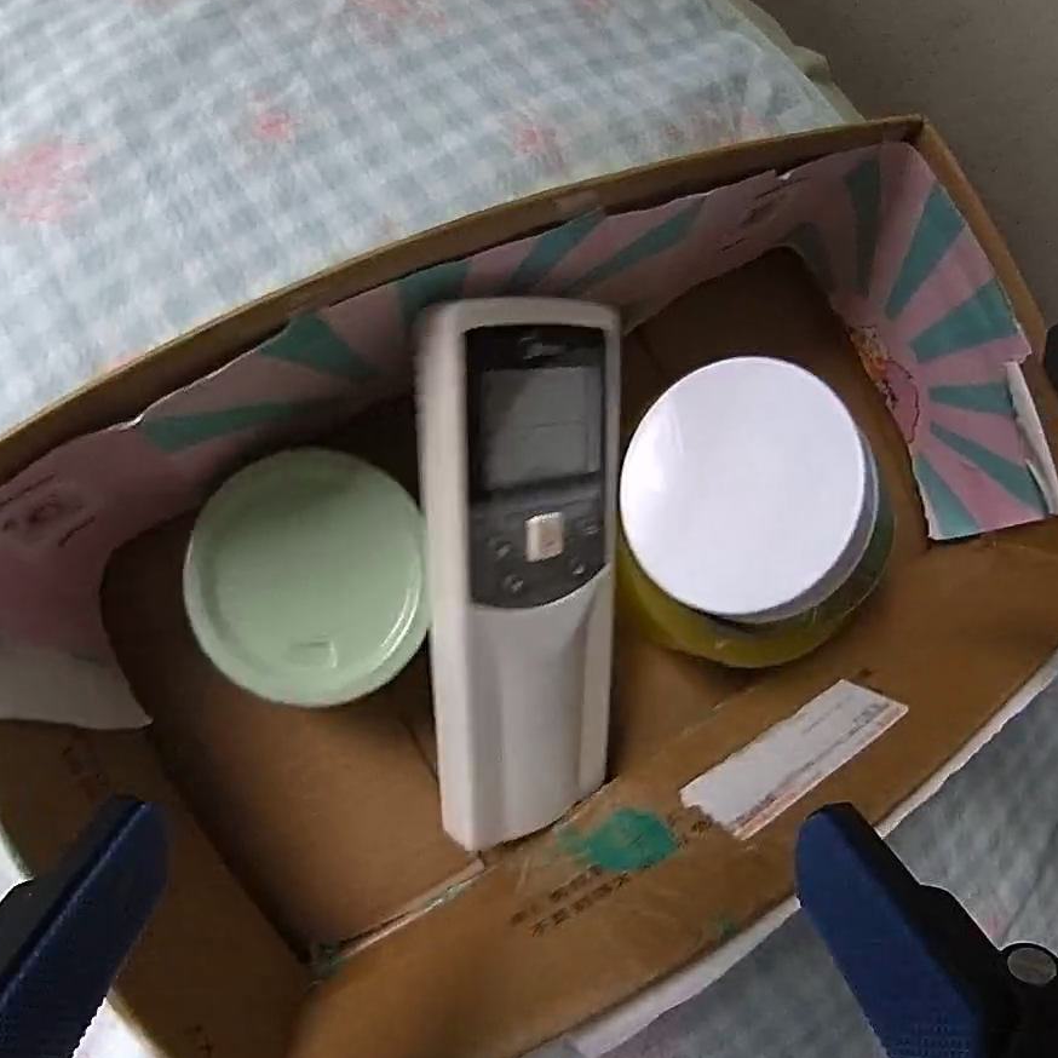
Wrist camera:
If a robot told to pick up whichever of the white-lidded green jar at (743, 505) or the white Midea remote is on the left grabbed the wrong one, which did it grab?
the white-lidded green jar
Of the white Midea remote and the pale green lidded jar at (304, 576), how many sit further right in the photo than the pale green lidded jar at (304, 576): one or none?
one
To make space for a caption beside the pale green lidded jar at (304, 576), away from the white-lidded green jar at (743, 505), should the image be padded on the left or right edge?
left
